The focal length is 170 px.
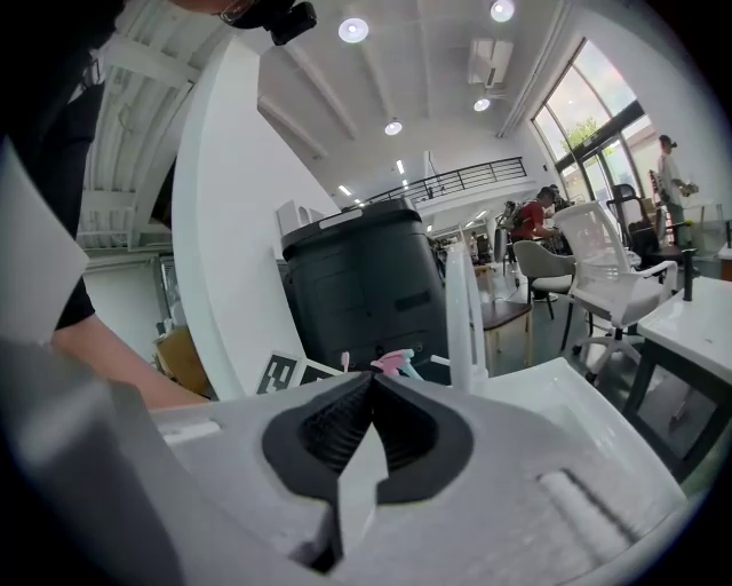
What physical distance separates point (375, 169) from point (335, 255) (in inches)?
245.44

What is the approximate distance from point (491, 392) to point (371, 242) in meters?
0.529

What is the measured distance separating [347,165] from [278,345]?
20.979 feet

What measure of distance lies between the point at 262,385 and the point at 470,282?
320 mm

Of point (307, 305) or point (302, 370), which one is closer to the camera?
point (302, 370)

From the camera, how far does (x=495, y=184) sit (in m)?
4.444

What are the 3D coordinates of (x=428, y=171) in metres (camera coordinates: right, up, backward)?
(2.128, 4.241, -5.296)

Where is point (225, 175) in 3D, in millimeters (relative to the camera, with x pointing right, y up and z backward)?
(-420, 336, -366)

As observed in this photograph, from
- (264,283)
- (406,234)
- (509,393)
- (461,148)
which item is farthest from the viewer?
(461,148)

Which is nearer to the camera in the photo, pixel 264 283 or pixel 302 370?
pixel 302 370

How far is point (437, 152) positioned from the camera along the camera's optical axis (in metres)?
4.680

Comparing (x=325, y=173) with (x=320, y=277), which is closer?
(x=320, y=277)

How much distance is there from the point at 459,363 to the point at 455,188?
6.416m

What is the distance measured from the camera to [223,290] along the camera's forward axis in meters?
0.343

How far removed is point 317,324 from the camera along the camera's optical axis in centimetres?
59.0

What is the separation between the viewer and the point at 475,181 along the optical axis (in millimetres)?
4616

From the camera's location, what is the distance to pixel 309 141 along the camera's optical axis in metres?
4.226

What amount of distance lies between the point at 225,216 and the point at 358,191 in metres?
6.586

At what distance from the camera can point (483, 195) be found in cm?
459.4

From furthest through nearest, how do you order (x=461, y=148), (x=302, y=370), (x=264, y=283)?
(x=461, y=148) → (x=264, y=283) → (x=302, y=370)

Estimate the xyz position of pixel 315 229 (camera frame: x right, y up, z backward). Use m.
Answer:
(-0.162, 0.182, -0.494)

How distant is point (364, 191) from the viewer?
596.0 cm

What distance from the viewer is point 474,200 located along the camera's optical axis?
183.11 inches
